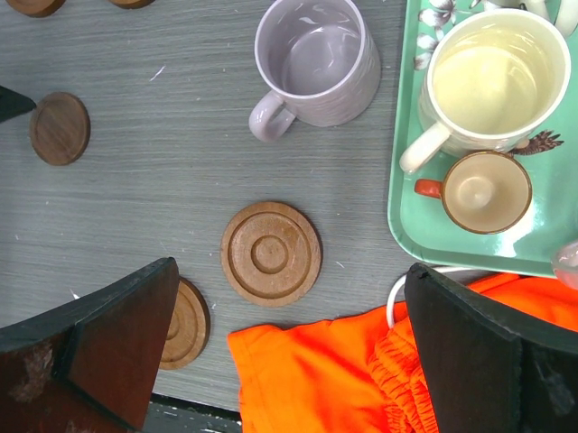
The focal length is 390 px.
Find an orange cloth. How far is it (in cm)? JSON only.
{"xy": [331, 376], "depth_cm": 38.2}
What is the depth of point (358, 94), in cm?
33.5
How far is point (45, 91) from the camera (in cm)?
48.7
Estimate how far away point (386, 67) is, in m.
0.373
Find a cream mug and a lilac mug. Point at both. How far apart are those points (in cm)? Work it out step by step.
Cream mug: pixel (497, 78), depth ≈ 34.2 cm
Lilac mug: pixel (319, 63), depth ≈ 38.8 cm
Difference across the image ≈ 15.7 cm
Depth difference = 38.8 - 34.2 = 4.6 cm
Straight-line distance = √(difference across the image² + depth difference²) = √(15.7² + 4.6²) = 16.4 cm
